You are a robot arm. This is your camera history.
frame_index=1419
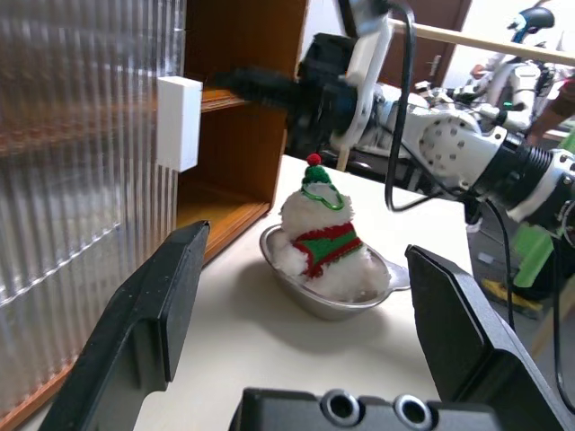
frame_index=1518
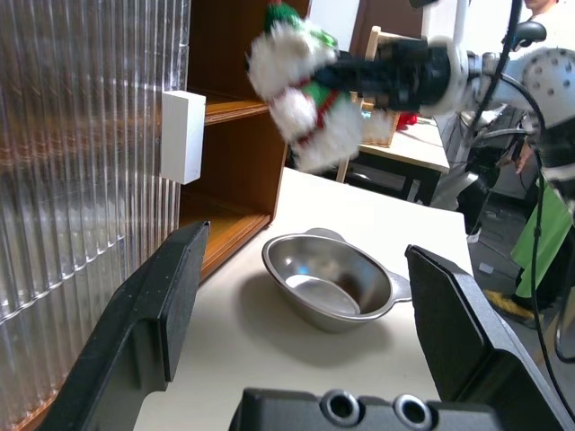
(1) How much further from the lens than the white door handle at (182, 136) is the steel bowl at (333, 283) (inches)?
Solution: 7.7 inches
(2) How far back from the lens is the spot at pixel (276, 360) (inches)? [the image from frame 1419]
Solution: 11.2 inches
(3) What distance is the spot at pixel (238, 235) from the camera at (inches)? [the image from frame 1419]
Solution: 17.2 inches
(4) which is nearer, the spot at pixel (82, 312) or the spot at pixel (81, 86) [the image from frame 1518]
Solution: the spot at pixel (81, 86)
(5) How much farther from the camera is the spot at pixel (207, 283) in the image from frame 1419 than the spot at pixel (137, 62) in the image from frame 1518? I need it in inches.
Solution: 7.0 inches
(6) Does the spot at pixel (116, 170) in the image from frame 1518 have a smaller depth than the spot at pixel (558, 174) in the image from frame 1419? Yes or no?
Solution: yes
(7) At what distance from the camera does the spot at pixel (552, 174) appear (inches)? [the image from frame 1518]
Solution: 12.6 inches
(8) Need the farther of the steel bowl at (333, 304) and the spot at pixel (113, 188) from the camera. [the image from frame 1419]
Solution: the steel bowl at (333, 304)
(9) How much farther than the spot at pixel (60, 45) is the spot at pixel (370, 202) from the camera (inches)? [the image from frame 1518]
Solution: 21.3 inches
